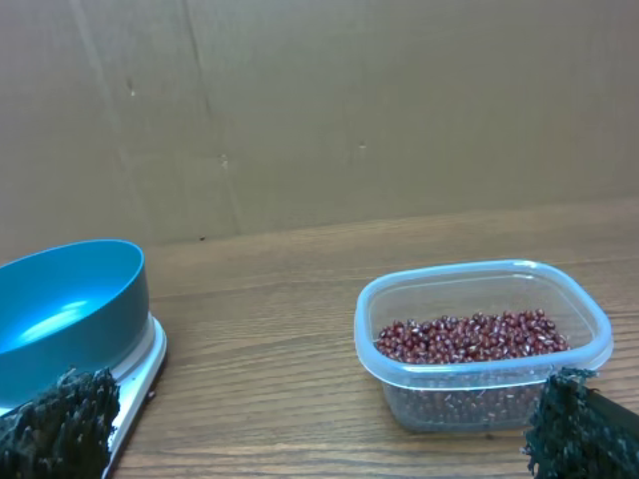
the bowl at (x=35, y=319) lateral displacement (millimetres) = left: 279
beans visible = Yes
